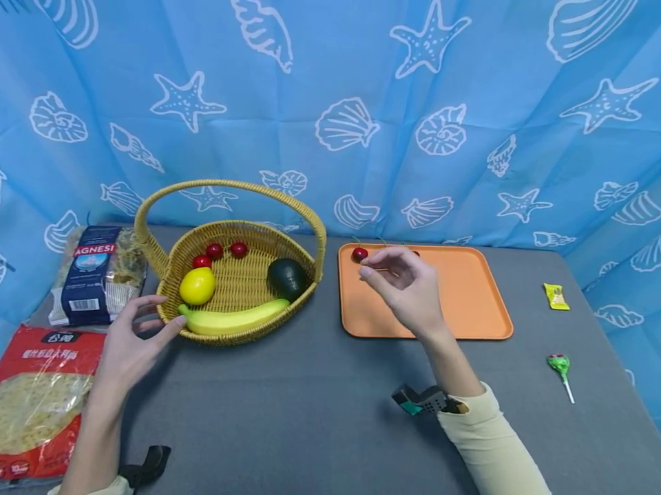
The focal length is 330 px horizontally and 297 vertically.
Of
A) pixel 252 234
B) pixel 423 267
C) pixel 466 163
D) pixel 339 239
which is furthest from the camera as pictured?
pixel 339 239

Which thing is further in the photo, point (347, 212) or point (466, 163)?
point (347, 212)

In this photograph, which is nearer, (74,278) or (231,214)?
(74,278)

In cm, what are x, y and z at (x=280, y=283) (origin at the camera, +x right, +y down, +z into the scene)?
(-8.5, 6.9, 56.1)

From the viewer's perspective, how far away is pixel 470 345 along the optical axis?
56.4 centimetres

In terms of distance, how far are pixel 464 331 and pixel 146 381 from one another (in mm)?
518

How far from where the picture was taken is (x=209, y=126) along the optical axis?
0.480 meters

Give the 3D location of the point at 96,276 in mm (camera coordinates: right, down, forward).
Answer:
(-388, 53, 532)

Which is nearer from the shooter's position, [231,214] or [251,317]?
[251,317]

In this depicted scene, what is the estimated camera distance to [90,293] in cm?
52.1

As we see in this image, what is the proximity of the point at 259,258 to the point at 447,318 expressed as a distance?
0.367 m

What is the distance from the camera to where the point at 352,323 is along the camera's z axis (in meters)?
0.574

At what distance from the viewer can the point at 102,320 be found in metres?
0.531

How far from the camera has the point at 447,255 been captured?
26.29 inches

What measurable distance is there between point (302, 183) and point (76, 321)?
0.459m

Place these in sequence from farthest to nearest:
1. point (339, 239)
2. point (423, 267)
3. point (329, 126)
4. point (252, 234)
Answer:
point (339, 239) → point (252, 234) → point (329, 126) → point (423, 267)

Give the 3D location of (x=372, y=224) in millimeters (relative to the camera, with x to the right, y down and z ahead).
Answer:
(86, -52, 672)

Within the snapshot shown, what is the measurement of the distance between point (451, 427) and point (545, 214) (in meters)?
0.476

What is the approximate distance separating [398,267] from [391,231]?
0.266 m

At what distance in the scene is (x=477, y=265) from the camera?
2.173ft

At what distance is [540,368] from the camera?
548 mm

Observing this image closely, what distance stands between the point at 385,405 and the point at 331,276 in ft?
0.852

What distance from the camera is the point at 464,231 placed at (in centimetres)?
69.9
